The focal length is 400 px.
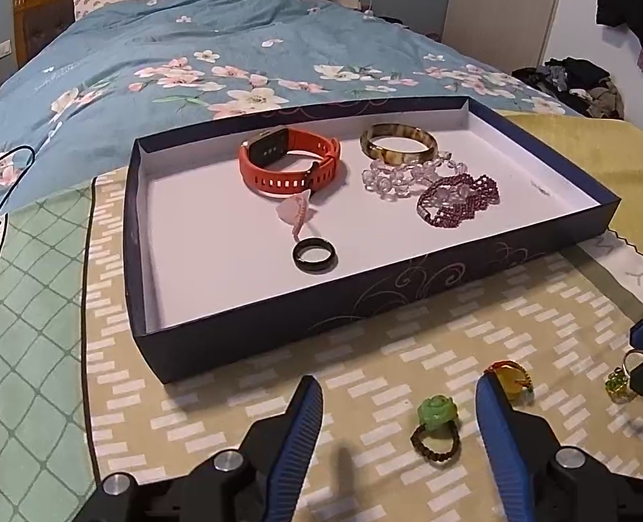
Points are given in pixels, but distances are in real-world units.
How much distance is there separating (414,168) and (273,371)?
0.175 metres

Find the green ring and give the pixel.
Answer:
[434, 421]

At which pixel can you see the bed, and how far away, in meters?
(201,55), 0.787 meters

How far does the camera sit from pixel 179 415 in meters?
0.143

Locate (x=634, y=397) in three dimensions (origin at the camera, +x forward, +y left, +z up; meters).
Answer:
(0.138, -0.148, -0.066)

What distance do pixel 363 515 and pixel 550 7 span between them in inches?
87.34

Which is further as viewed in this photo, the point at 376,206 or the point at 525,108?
the point at 525,108

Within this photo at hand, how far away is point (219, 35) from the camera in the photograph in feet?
3.671

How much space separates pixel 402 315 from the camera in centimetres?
18.2

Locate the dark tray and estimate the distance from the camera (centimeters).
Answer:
(330, 313), 16.6 centimeters

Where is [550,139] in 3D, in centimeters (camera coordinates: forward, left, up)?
(35.2, -23.4, 13.2)

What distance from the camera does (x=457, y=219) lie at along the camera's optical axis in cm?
23.4

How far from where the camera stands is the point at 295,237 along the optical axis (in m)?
0.221

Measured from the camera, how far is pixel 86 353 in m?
0.163

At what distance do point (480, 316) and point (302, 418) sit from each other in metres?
0.118

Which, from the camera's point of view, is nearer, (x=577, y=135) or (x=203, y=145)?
(x=203, y=145)

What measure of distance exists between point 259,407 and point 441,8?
2823mm

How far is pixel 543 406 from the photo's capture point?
0.142 meters

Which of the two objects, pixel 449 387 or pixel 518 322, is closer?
pixel 449 387

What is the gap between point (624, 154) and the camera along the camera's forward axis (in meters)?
0.351
